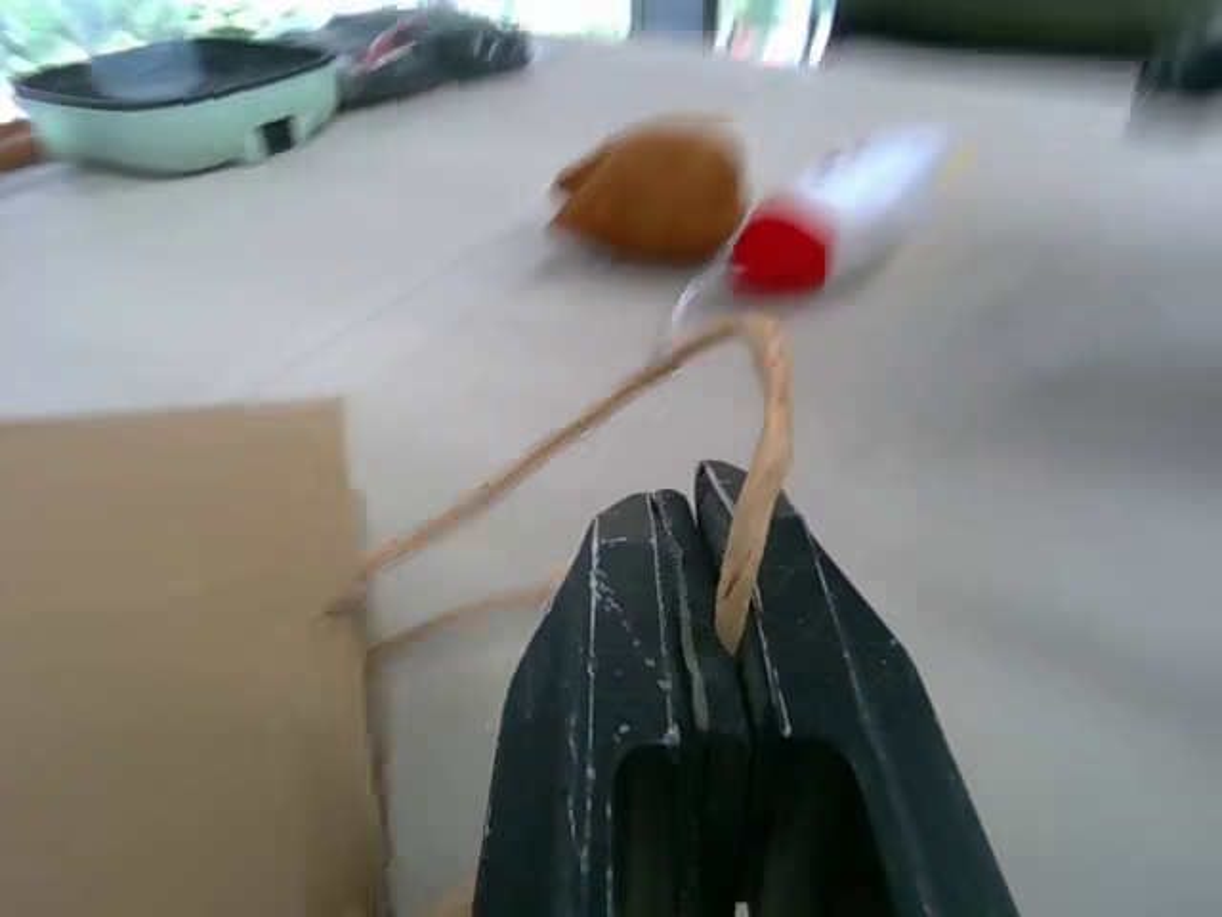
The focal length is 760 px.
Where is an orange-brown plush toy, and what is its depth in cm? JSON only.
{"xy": [655, 195], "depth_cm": 32.5}
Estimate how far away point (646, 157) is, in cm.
33.2
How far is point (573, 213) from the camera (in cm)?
33.0
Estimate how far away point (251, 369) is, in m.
0.279
